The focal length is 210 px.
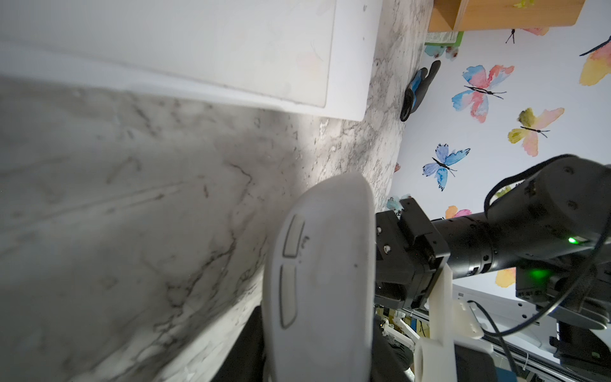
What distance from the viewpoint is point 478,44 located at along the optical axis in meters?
0.614

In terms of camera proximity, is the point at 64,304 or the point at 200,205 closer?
the point at 64,304

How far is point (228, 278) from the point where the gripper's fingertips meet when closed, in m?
0.039

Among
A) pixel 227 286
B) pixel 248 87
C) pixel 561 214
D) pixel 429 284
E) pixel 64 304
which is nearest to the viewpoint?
pixel 64 304

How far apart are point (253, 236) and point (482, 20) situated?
2.548 feet

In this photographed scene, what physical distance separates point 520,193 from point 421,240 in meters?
0.077

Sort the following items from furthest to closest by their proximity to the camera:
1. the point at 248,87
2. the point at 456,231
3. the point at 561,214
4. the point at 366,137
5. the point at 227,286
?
the point at 366,137
the point at 456,231
the point at 561,214
the point at 227,286
the point at 248,87

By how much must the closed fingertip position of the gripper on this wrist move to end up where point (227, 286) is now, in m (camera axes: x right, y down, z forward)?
(-0.037, -0.012, 0.002)

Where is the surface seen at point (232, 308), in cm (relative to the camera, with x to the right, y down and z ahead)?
(-3.7, 5.3, 10.5)

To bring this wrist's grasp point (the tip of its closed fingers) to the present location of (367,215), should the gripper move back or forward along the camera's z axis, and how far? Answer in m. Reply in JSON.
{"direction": "back", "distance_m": 0.023}

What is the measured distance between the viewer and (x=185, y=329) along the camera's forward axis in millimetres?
82

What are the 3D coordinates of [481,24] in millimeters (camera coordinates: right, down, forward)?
(443, -410, 548)

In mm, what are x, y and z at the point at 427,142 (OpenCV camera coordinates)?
(398, -164, 715)

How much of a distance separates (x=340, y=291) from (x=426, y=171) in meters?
0.782

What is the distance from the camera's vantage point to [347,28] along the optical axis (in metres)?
0.123

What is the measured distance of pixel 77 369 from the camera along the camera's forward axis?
5.4 centimetres

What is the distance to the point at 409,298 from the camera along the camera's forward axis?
0.180m

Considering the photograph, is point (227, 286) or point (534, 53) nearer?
point (227, 286)

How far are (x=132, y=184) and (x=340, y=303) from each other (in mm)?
64

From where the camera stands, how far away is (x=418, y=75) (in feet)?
1.885

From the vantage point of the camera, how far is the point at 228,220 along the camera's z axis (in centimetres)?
8.8

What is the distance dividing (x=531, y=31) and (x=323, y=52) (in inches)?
31.87

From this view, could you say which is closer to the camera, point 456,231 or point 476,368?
point 476,368

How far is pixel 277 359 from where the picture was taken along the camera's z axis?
0.201 feet

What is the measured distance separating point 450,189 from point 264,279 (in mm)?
801

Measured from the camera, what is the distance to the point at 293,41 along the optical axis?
83 millimetres

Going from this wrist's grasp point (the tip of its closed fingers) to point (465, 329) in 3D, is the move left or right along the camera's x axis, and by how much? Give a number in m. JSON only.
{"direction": "right", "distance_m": 0.110}
